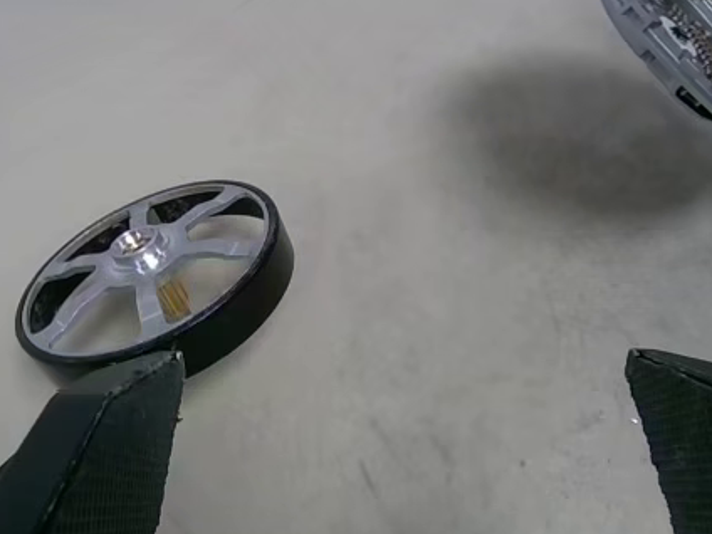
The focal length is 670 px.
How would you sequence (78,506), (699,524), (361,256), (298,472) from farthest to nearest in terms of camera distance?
(361,256) > (298,472) > (699,524) > (78,506)

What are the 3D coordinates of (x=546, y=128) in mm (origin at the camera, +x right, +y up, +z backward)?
(73, 53, -260)

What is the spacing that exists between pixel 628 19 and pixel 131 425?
0.160 m

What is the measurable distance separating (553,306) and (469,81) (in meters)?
0.117

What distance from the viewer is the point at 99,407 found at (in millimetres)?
73

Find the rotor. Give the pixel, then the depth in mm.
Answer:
[155, 267], 194 mm

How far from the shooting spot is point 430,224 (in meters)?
0.233

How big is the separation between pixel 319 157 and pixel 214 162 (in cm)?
4.2

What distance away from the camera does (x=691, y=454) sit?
8.6cm

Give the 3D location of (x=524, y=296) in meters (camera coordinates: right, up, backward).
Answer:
(0.053, -0.010, -0.211)

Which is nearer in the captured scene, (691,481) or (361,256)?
(691,481)

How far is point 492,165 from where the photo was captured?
249 millimetres

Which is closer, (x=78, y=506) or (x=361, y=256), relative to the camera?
(x=78, y=506)

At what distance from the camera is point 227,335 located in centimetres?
18.1

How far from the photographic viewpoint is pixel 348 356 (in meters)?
0.202

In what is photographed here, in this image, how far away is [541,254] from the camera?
22.1 cm

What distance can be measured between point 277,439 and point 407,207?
9.7 cm

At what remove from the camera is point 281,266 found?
19.6 cm
